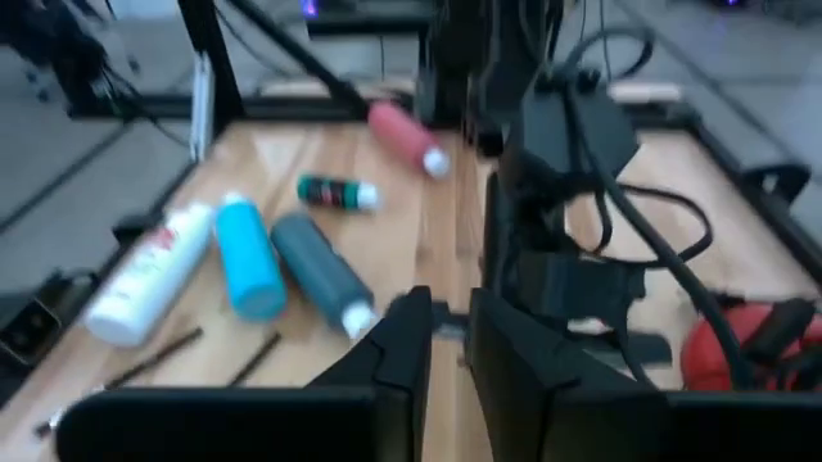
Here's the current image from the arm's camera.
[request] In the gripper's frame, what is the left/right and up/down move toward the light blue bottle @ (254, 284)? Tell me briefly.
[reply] Move 14.9 cm left and 11.6 cm down.
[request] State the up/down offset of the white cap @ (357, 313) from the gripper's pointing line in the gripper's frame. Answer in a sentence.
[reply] The up/down offset of the white cap @ (357, 313) from the tool axis, in the end effector's frame, is 13.4 cm down.
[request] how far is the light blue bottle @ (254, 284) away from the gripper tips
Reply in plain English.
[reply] Distance from the fingertips to the light blue bottle @ (254, 284): 30.0 cm.
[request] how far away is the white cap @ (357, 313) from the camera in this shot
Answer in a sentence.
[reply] From where the picture was taken, the white cap @ (357, 313) is about 35.5 cm away.
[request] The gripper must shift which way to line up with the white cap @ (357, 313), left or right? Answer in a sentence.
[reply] From the hand's current position, the white cap @ (357, 313) is to the left.
